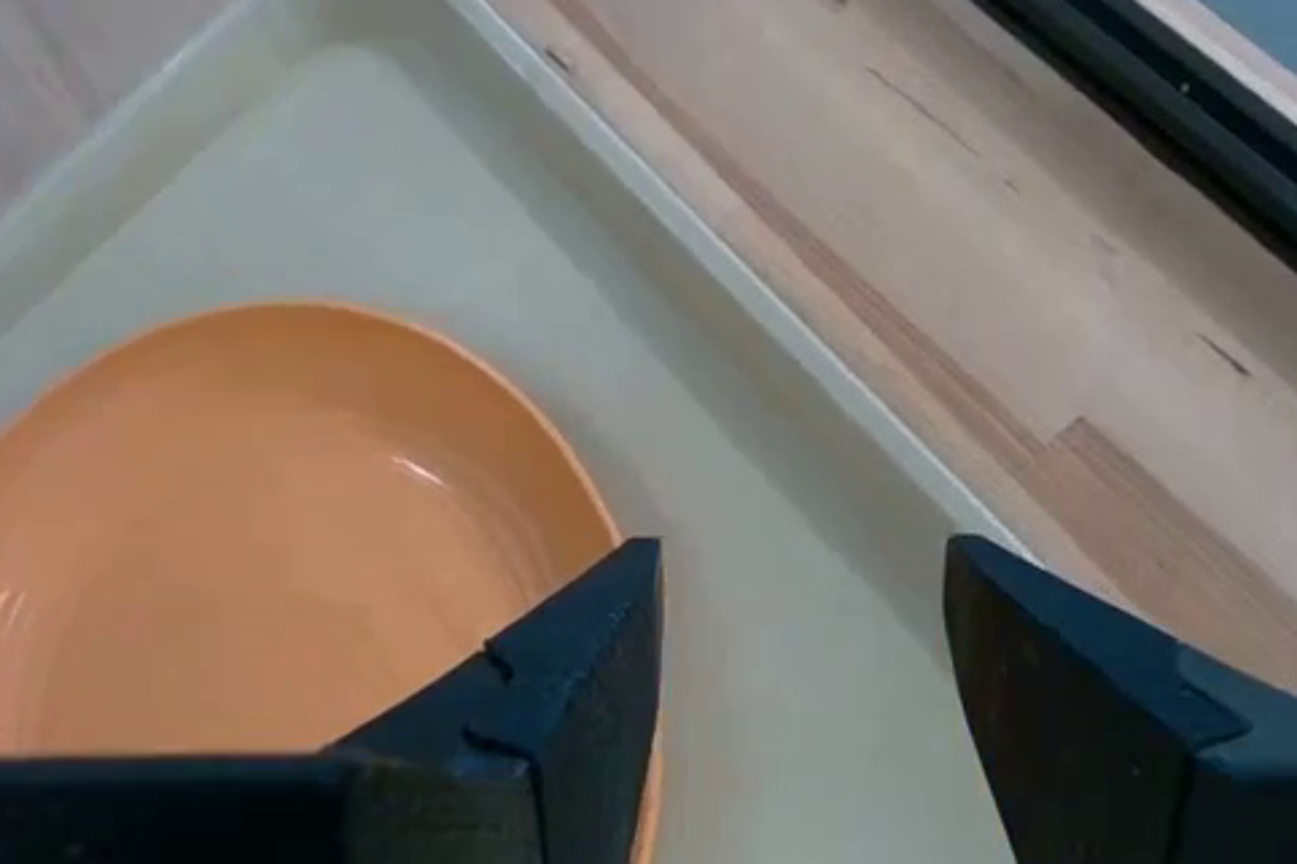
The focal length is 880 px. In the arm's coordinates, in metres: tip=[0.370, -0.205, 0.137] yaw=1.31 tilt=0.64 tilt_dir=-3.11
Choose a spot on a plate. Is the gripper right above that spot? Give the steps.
Plate: pixel (232, 555)
Where the gripper would land: (873, 616)
Offset right in the image ~ -0.197 m
Offset up in the image ~ 0.019 m
Image right, in the arm's axes = (cos(yaw), sin(yaw)) = (cos(1.31), sin(1.31)) = (0.258, 0.966)
Image up, in the arm's axes = (-sin(yaw), cos(yaw)) = (-0.966, 0.258)
Move = offset right * image right + offset up * image up = -0.197 * (0.258, 0.966) + 0.019 * (-0.966, 0.258) = (-0.069, -0.185) m
New position = tip + move = (0.370, -0.205) + (-0.069, -0.185) = (0.301, -0.390) m
Distance to move = sqrt((-0.069)**2 + (-0.185)**2) = 0.197 m
Lined up (within 0.02 m)? 0.197 >= 0.02, so no
